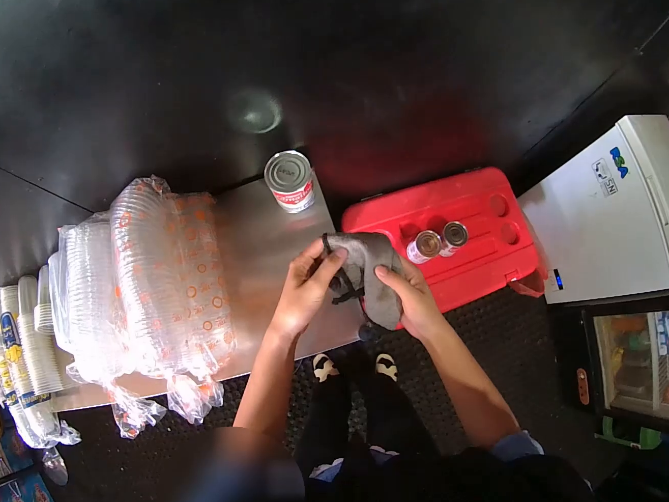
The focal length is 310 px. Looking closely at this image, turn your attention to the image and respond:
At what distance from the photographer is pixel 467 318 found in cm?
128.7

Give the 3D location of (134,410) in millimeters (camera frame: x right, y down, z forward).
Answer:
(-342, 268, 400)

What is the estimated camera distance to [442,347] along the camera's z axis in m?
0.35

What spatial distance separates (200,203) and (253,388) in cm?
33.0

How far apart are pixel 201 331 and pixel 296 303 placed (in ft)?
0.69

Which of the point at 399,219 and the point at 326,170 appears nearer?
the point at 326,170

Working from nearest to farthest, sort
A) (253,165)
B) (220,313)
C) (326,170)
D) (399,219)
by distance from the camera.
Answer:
1. (220,313)
2. (253,165)
3. (326,170)
4. (399,219)

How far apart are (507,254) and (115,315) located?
3.472 ft

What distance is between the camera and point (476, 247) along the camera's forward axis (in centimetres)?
92.1

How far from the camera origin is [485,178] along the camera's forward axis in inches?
38.18

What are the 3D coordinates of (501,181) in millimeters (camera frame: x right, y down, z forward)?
(589, -251, 975)

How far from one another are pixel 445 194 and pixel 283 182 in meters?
0.65

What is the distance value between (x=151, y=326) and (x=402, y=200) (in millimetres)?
782

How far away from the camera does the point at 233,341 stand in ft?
1.60

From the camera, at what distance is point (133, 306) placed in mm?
363

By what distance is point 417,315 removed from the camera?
347mm

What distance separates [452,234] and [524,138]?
43.1cm

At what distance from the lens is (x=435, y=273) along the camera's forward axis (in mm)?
903

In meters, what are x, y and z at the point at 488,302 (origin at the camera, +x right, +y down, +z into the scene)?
(0.704, 0.226, 1.295)

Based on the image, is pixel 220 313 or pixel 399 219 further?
pixel 399 219

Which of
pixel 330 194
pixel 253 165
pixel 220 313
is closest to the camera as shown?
pixel 220 313

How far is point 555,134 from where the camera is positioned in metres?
0.81

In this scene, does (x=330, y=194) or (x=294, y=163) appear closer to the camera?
(x=294, y=163)
